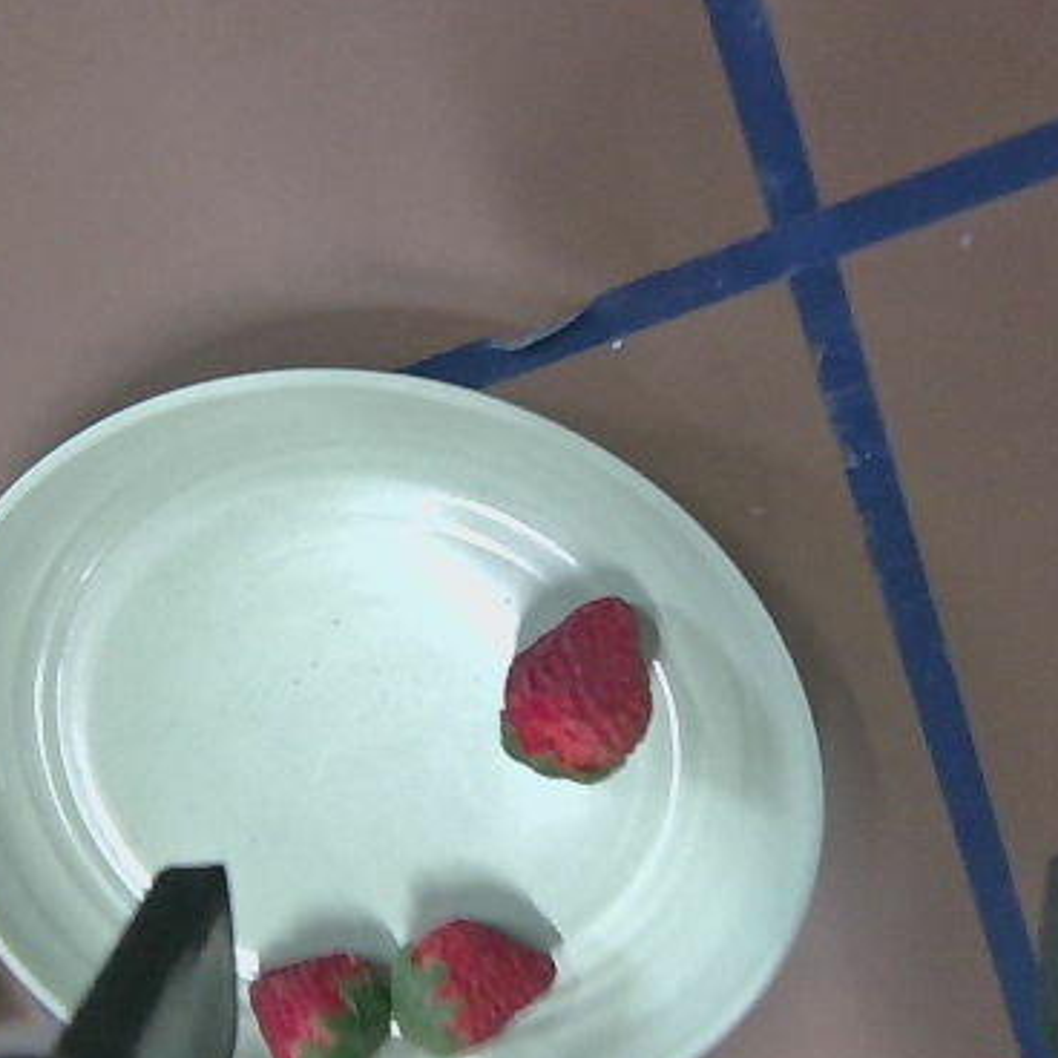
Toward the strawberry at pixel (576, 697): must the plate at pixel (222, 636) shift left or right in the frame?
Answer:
right
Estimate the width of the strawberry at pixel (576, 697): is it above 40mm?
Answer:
no
